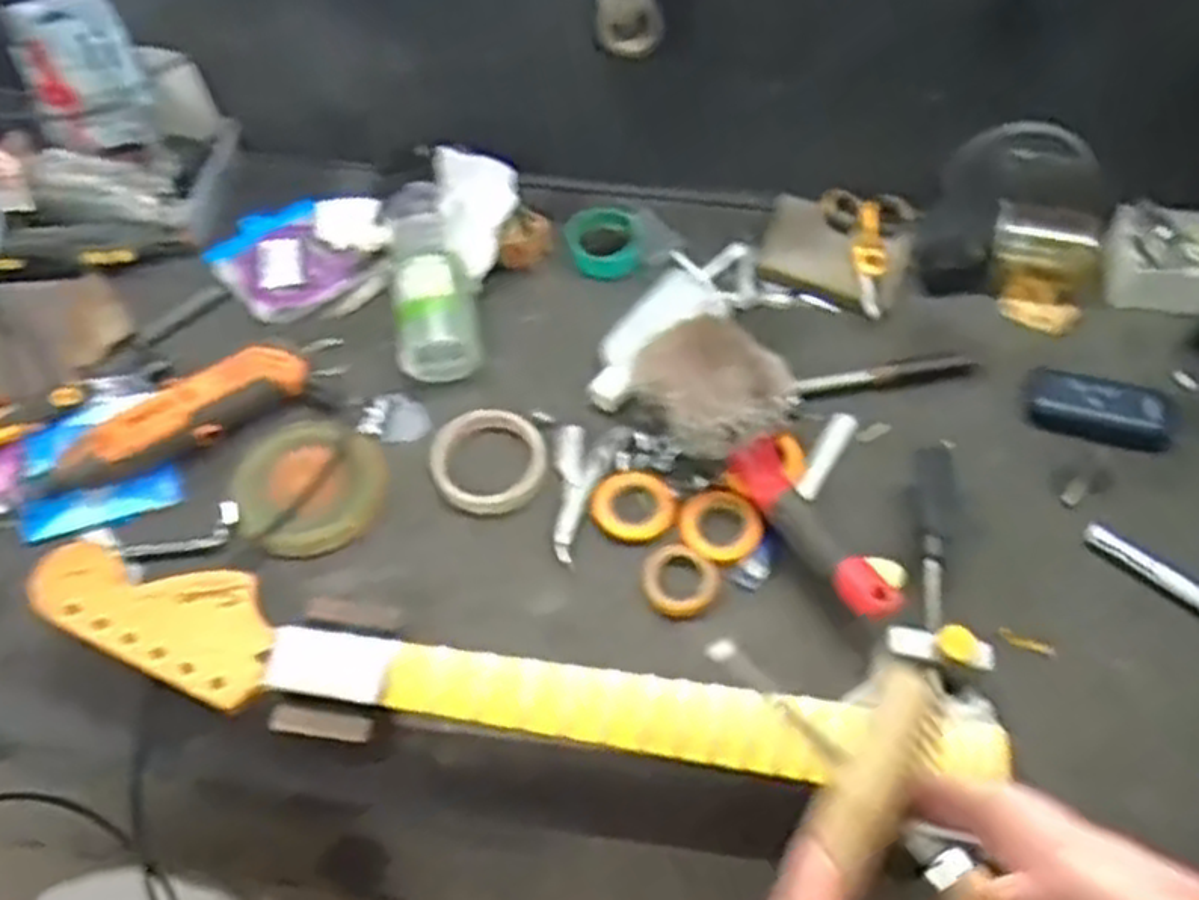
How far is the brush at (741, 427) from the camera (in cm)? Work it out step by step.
Edges: (638, 351), (901, 595)
True span across the view ≈ 26.5 cm
Span in the image = √((901 - 638)² + (595 - 351)²) = 359 px
Focal length ≈ 1070 px
Distance from the camera = focal length × true span / span in the image = 1070 × 26.5 / 359 = 79.0 cm
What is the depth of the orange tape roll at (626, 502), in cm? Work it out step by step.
Edges: (588, 507), (678, 507)
True span across the view ≈ 7.0 cm
Span in the image = 678 - 588 = 90 px
Distance from the camera = focal length × true span / span in the image = 1070 × 7.0 / 90 = 83.2 cm
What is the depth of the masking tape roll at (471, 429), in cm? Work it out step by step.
Edges: (428, 462), (548, 462)
True span across the view ≈ 9.5 cm
Span in the image = 548 - 428 = 120 px
Distance from the camera = focal length × true span / span in the image = 1070 × 9.5 / 120 = 84.7 cm
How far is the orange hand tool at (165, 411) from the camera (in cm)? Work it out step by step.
Edges: (47, 487), (306, 357)
True span across the view ≈ 23.1 cm
Span in the image = √((306 - 47)² + (487 - 357)²) = 290 px
Distance from the camera = focal length × true span / span in the image = 1070 × 23.1 / 290 = 85.2 cm
